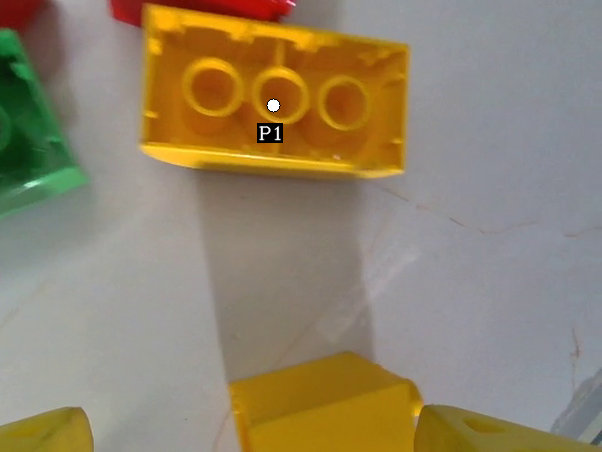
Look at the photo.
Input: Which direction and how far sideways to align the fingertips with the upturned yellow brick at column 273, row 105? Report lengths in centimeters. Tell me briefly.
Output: 0.5 cm right, more or less.
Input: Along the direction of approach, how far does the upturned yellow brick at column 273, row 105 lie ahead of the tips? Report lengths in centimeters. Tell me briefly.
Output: 4.4 cm or so.
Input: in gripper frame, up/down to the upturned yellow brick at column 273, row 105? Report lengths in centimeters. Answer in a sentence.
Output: Moving 6.1 cm up aligns it.
